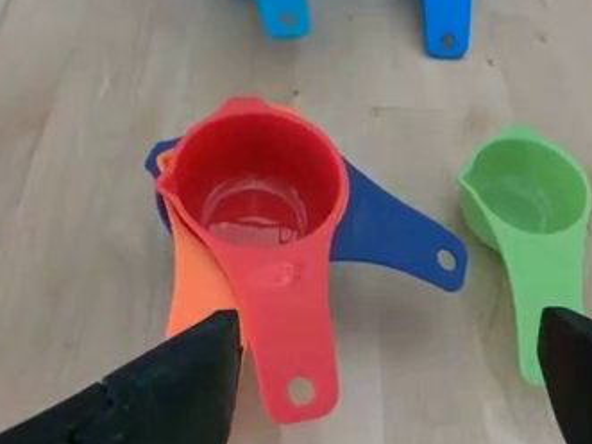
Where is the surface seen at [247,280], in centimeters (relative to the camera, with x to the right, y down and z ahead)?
(-1.8, 2.2, 22.4)

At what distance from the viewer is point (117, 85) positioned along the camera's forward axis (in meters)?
0.358

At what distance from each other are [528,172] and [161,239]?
0.664 feet

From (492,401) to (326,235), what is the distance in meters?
0.114

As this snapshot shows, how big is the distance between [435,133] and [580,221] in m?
0.105

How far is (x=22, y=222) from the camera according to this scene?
30.3cm

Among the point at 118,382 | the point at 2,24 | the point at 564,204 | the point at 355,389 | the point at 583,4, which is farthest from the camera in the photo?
the point at 583,4

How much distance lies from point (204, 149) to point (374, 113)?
0.441 ft

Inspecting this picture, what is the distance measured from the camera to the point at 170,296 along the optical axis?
0.284 metres

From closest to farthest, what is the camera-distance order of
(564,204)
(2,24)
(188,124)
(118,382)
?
1. (118,382)
2. (564,204)
3. (188,124)
4. (2,24)

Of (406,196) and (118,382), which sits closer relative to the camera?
(118,382)

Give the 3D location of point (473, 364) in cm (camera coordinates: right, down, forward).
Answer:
(8.5, 6.8, 27.2)

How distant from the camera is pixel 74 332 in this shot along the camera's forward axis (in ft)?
0.894

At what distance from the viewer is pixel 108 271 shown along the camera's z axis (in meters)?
0.290

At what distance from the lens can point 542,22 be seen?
0.415 meters

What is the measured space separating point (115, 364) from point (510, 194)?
0.741 ft

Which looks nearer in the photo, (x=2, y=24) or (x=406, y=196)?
(x=406, y=196)

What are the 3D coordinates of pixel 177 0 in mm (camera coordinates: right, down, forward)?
(-80, -150, 403)

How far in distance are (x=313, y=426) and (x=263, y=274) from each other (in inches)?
3.05

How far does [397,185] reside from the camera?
0.328 metres

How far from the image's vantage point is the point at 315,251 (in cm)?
23.2

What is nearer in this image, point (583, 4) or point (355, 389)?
point (355, 389)

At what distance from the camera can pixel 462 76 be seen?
0.380m
